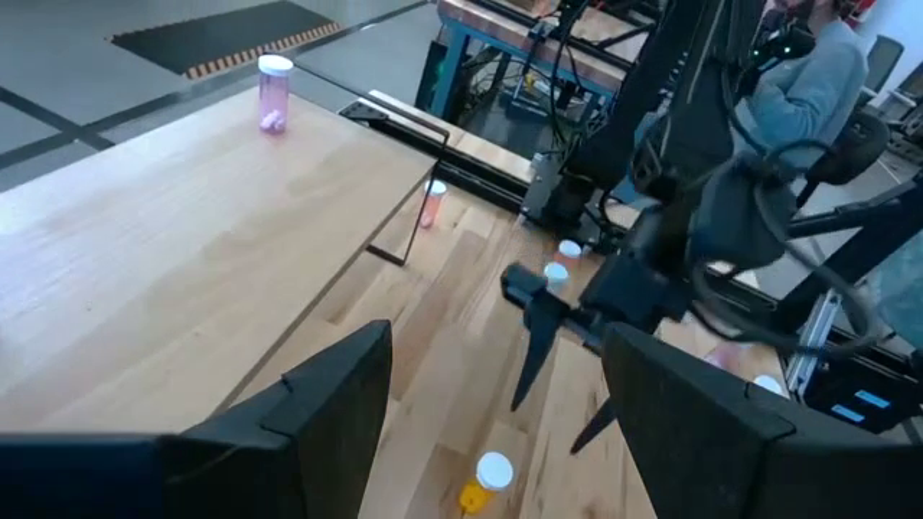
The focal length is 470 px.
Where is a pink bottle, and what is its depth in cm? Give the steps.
Location: (277, 65)
Endpoints: (275, 55), (275, 133)
Span in pixels = 133 - 55 = 78 px
Physical span ~ 6.6 cm
Depth = focal length * physical span / span in pixels = 470 * 6.6 / 78 = 39.8 cm
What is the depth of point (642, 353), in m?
0.088
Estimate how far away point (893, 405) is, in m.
0.687
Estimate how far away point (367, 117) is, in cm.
76.5
